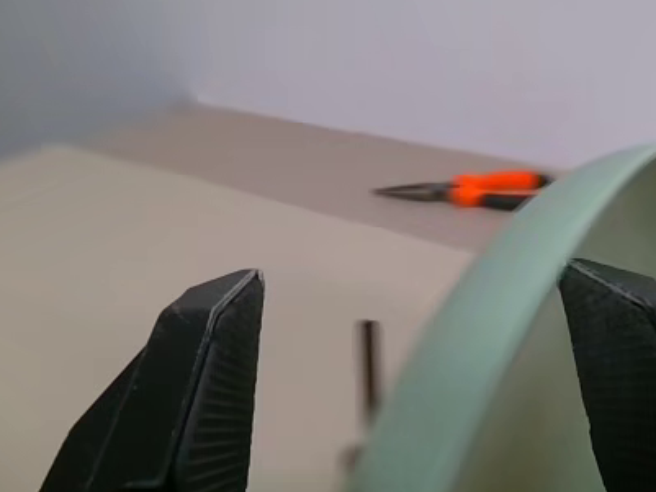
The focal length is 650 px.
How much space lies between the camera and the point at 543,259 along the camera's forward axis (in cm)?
9.9

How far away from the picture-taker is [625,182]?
4.38 inches

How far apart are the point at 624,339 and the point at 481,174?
55.7 cm

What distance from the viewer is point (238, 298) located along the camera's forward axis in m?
0.09

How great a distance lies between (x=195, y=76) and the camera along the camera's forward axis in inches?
33.51

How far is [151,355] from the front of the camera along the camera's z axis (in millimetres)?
72

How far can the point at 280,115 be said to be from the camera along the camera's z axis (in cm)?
80.4

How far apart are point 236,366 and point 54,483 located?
0.99 inches

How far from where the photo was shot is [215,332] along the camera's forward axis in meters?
0.07

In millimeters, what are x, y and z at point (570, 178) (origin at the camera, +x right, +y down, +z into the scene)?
(44, -12, 116)

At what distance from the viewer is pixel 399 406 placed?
0.299 ft

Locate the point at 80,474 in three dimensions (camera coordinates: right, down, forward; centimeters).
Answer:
(-2.4, 2.2, 6.2)

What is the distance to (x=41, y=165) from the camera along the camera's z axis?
2.594 ft

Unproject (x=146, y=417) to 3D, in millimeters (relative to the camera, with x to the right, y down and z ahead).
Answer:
(-18, 17, 65)
